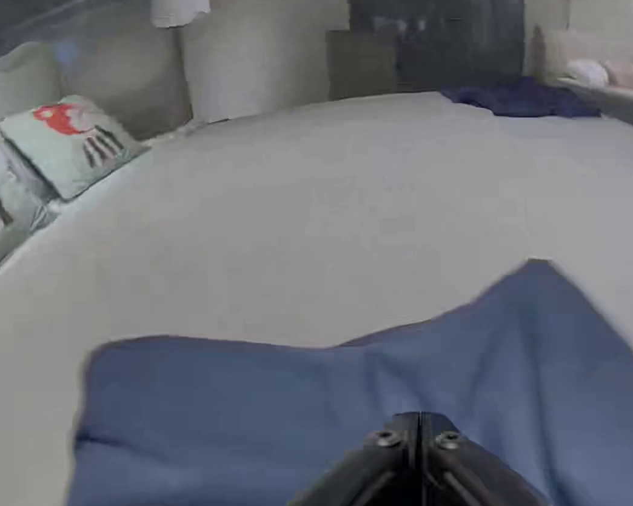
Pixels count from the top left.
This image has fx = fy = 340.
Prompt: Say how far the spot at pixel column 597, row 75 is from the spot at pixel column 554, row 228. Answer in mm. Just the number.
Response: 2695

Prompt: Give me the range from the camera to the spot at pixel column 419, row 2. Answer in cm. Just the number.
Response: 220.7

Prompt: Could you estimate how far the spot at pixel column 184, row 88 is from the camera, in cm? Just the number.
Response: 249.2

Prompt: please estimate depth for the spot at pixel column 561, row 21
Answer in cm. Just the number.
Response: 202.9

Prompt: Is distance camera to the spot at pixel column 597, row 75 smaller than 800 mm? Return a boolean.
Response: False

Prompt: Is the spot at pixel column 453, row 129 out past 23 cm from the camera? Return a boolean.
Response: True

